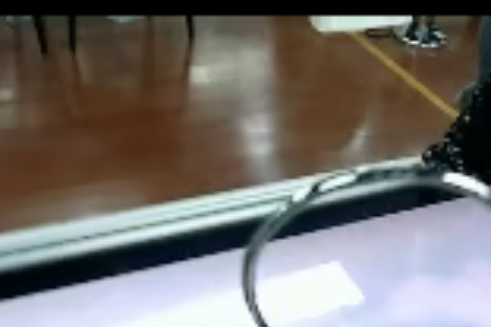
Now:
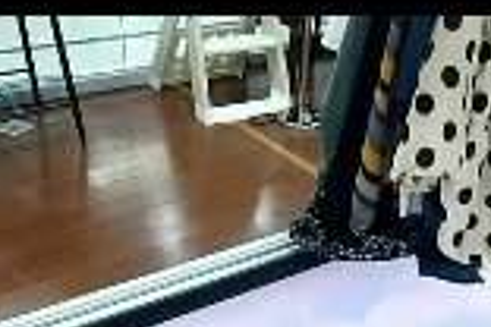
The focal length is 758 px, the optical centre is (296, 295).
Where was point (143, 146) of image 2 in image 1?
[250, 47]
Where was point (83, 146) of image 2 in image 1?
[190, 40]
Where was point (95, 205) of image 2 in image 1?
[195, 104]
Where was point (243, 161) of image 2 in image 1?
[354, 76]
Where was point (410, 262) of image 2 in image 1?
out of view
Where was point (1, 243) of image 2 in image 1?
[95, 132]
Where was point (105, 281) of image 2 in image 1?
[197, 185]
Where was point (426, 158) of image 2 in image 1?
out of view
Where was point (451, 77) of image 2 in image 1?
out of view
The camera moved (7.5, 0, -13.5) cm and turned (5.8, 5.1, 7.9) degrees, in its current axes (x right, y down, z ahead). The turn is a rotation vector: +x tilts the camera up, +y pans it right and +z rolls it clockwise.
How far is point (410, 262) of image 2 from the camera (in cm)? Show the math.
Match in image 1: out of view, so can't triangulate
Depth by eye ≈ 126.9 cm
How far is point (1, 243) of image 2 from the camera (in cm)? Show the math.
Match in image 1: (95, 132)
Lens distortion: small
Without the rotation = (95, 132) rotated by (-5.8, -5.1, -7.9) degrees = (9, 241)
Parallax in x = 9 - 1 = 8 px, too small to triangulate
Depth by eye ≈ 238.9 cm
